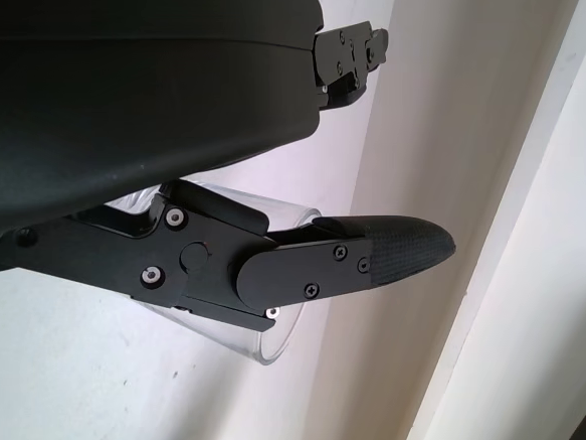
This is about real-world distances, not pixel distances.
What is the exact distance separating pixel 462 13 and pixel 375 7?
0.112 m

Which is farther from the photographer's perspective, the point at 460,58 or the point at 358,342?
the point at 358,342

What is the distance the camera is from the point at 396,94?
54.7 cm

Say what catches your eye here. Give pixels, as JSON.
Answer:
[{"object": "cup", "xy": [265, 344]}]

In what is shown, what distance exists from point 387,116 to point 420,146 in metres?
0.064

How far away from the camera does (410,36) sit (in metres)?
0.518

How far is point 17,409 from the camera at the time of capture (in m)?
0.200

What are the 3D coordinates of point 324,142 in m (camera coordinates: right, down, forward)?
(0.036, -0.091, 0.462)

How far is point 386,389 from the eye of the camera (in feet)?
2.276

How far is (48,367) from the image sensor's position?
0.208m

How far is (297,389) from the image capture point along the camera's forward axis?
2.165 feet

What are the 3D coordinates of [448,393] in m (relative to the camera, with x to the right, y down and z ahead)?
(0.241, 0.268, 0.616)

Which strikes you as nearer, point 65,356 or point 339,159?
point 65,356

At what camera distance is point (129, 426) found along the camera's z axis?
0.954ft

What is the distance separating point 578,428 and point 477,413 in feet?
0.425

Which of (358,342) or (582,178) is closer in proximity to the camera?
(582,178)

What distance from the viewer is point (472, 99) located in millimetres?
505

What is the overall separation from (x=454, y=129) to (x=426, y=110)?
4.5cm
